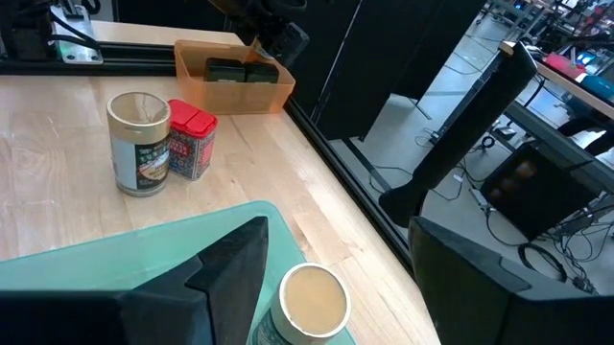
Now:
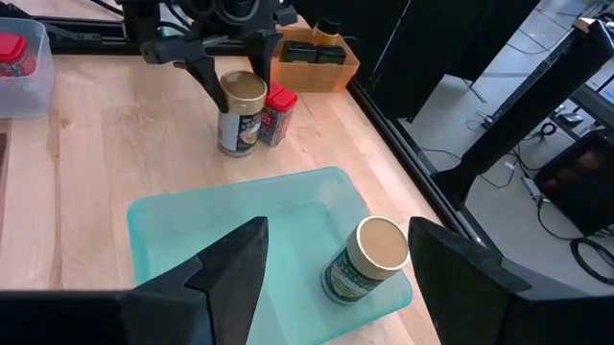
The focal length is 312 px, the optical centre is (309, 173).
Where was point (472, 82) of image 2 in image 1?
[417, 101]
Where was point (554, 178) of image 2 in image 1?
[497, 188]
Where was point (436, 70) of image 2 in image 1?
[383, 90]
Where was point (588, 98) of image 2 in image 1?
[518, 112]
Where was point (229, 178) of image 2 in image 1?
[133, 223]
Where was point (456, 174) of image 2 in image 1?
[410, 190]
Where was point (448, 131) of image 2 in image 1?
[398, 148]
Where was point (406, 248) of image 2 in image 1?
[345, 303]
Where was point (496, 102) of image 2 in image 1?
[440, 118]
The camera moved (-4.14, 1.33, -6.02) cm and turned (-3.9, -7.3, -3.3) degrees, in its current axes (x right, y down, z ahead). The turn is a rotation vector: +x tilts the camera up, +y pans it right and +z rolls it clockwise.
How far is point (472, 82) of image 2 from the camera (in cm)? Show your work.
Match in image 1: (417, 101)
Lens distortion: small
Corrected for the turn = (417, 101) rotated by (3.9, 7.3, 3.3) degrees = (471, 82)
Parallax in x = 471 - 472 = -1 px, too small to triangulate
Depth by eye ≈ 282.1 cm
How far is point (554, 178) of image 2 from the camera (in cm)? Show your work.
Match in image 1: (497, 188)
Lens distortion: small
Corrected for the turn = (497, 188) rotated by (3.9, 7.3, 3.3) degrees = (555, 180)
Parallax in y = 180 - 178 = 2 px, too small to triangulate
Depth by eye ≈ 200.9 cm
